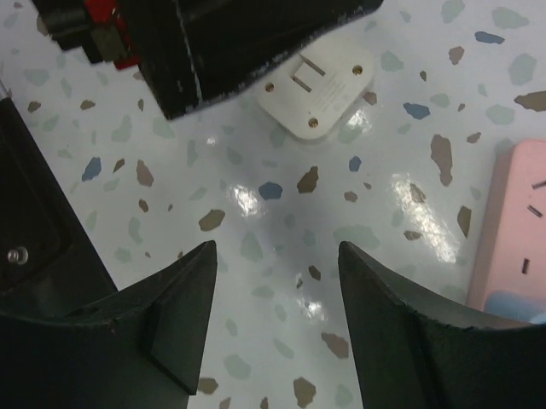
Q: Guess how far the surface at (143, 39) is from the lens. I need it in cm.
A: Roughly 6.6 centimetres from the viewpoint.
Q: Quick sanity check: the surface at (184, 66) more than 6 centimetres out from the camera?
A: Yes.
Q: Checking: how far is the surface at (10, 290) from my camera right now? I need it in cm.
A: It's 25.5 centimetres away.
Q: How far away from the viewer does the surface at (521, 20) sit? I need it in cm.
A: About 19.3 centimetres.
Q: What's the range from the camera to the surface at (275, 140)? I need it in cm.
A: It's about 22.1 centimetres away.
Q: Guess how far the surface at (467, 20) is from the lens. I need it in cm.
A: 19.9 centimetres from the camera.
Q: Tell me the distance from the viewpoint to the surface at (136, 248). I need it in cm.
A: I'd say 24.1 centimetres.
